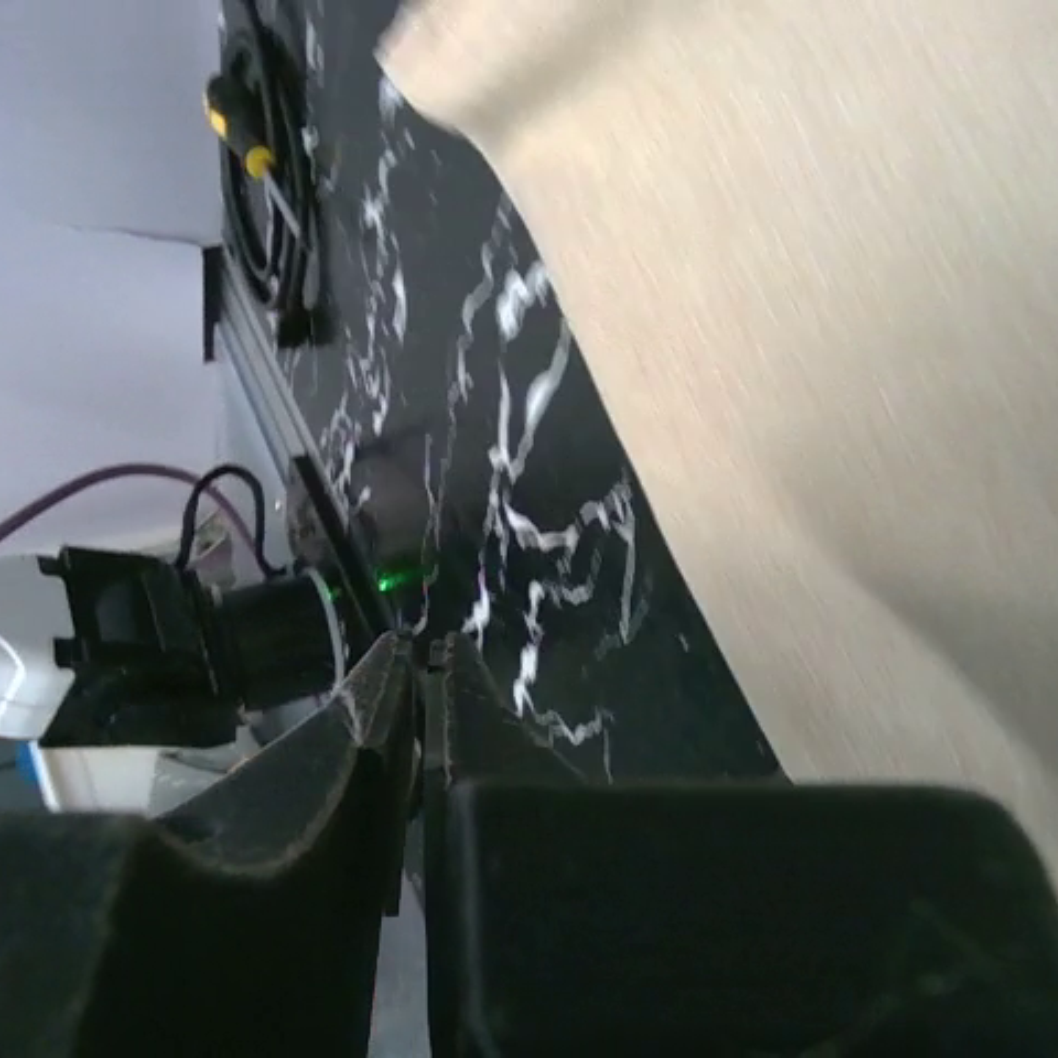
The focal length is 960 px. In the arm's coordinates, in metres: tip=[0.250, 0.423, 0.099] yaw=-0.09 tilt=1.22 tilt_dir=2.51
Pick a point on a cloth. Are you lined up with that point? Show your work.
Cloth: at (968, 243)
Going straight down, the gripper lands at: (786, 574)
Offset right in the image ≈ 0.024 m
Offset up in the image ≈ 0.060 m
Image right, in the arm's axes = (cos(yaw), sin(yaw)) = (cos(-0.09), sin(-0.09)) = (0.996, -0.090)
Image up, in the arm's axes = (-sin(yaw), cos(yaw)) = (0.090, 0.996)
Move = offset right × image right + offset up × image up = 0.024 × (0.996, -0.090) + 0.060 × (0.090, 0.996) = (0.029, 0.058) m
Target = tip + move = (0.250, 0.423) + (0.029, 0.058) = (0.279, 0.481) m
Length of the move = √(0.029² + 0.058²) = 0.065 m
Lined up (within 0.02 m)? 0.065 ≥ 0.02, so no
